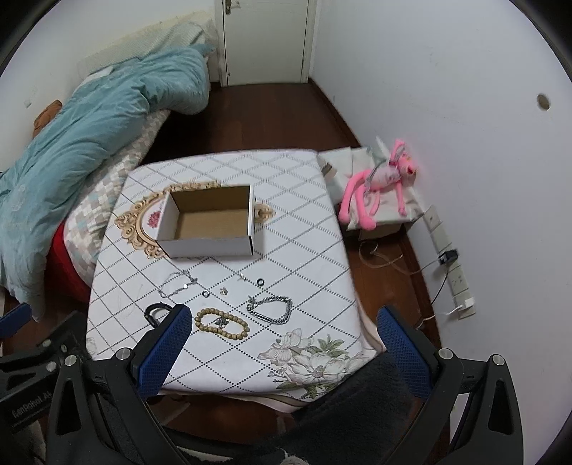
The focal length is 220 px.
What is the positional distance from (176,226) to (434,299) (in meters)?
0.936

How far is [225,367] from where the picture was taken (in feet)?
1.045

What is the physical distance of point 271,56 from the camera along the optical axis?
1647 millimetres

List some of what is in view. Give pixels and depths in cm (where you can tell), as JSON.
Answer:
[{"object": "power strip", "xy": [454, 268], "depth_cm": 61.9}, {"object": "white diamond-patterned table", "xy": [304, 250], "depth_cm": 43.6}, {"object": "pink plush toy", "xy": [379, 182], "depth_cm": 84.2}, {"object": "open cardboard box", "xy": [208, 222], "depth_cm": 45.6}, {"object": "teal duvet", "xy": [89, 136]}, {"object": "wooden bead bracelet", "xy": [221, 324]}]

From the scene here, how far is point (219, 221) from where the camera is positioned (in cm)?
45.8

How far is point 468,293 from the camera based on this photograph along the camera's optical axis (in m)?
0.543

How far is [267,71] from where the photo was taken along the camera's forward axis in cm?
180.1

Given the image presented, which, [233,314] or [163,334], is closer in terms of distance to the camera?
[163,334]

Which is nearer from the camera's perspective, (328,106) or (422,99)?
(422,99)

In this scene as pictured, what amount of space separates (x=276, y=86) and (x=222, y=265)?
7.325ft

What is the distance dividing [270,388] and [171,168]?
593 mm

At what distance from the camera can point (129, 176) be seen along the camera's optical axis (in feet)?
1.746

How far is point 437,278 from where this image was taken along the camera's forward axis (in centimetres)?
72.1

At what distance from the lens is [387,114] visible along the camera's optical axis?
86.2cm

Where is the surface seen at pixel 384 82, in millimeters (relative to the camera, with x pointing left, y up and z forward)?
(-492, 788, 790)

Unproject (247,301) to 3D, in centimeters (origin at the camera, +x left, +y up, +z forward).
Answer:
(6.5, -10.4, 38.0)

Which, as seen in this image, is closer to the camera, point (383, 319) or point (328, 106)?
point (383, 319)

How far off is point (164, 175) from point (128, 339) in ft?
1.424
